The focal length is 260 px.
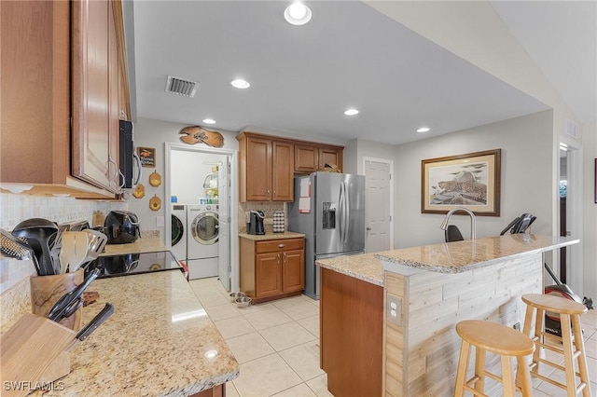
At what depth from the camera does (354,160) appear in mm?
4336

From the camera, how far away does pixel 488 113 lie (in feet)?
10.1

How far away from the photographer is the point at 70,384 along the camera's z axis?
0.62 meters

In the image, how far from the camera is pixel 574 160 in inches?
137

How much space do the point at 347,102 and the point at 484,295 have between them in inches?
82.9

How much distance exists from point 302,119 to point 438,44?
1841mm

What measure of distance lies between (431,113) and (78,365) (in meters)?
3.54

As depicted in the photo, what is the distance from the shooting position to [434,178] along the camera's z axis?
4070mm

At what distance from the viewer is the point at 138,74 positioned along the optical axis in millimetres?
2143

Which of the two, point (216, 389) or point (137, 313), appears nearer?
point (216, 389)

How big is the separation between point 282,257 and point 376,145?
2513 millimetres

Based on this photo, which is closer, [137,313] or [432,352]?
[137,313]

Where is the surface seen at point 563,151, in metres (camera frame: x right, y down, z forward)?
(3.54, -0.63, 3.49)

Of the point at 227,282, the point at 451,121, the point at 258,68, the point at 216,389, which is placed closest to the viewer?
the point at 216,389

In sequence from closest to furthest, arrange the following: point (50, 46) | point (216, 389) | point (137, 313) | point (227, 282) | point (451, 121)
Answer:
point (50, 46), point (216, 389), point (137, 313), point (451, 121), point (227, 282)

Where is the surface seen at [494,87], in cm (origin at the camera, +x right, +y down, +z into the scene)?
(181, -103, 240)

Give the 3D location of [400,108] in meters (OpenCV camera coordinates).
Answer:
(1.15, -1.02, 2.95)

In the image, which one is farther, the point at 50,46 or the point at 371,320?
the point at 371,320

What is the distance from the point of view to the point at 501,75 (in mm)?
2281

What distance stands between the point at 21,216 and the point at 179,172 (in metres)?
4.31

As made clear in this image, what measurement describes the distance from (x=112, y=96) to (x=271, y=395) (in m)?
2.05

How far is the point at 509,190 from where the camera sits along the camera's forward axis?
322cm

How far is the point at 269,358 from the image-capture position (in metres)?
2.29
